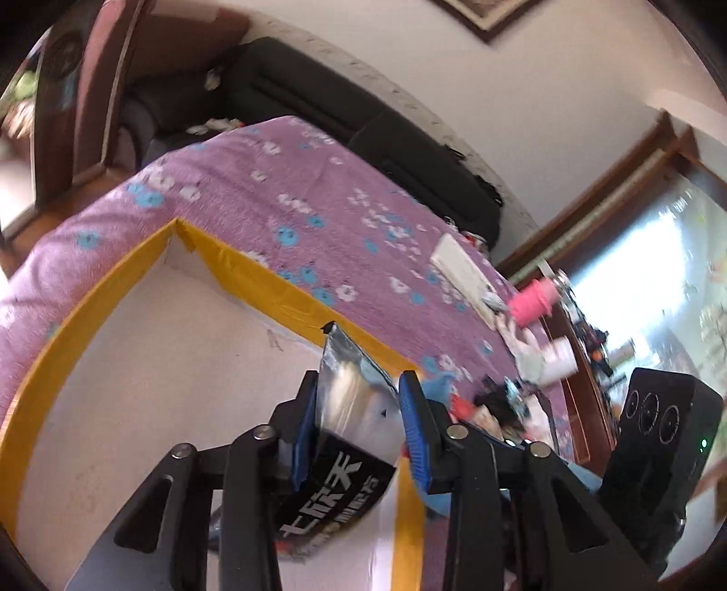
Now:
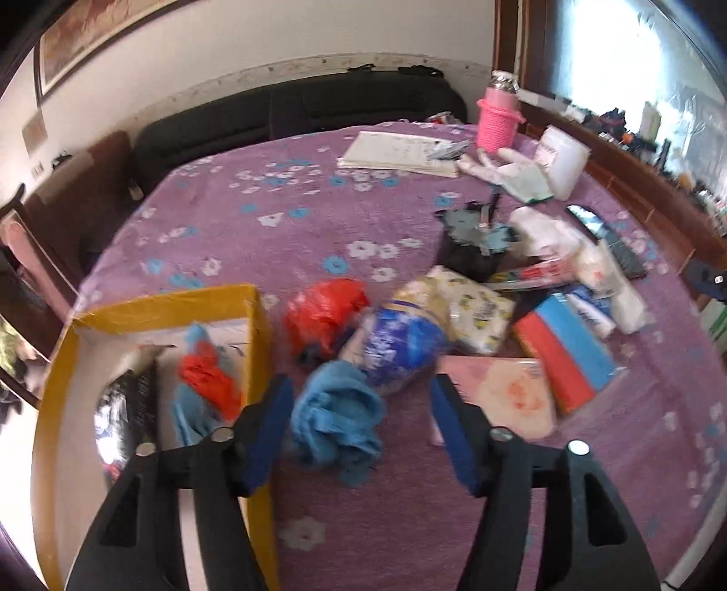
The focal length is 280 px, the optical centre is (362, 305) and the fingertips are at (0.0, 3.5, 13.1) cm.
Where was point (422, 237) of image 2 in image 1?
[472, 373]
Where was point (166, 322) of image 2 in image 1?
[302, 330]
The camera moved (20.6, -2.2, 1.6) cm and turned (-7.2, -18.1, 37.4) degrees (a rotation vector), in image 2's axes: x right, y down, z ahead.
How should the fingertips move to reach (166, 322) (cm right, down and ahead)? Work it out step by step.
Match in image 1: (302, 330)
Lens distortion: too large to triangulate
Depth by eye: about 19.5 cm
Right of the camera: about -16.6 cm
Down from the camera: about 1.4 cm
From the fingertips = (right, down, depth) - fingertips = (-16.6, 1.4, 19.5) - (0.0, 3.5, 13.1) = (-16.6, -2.1, 6.4) cm
Between the fingers? no
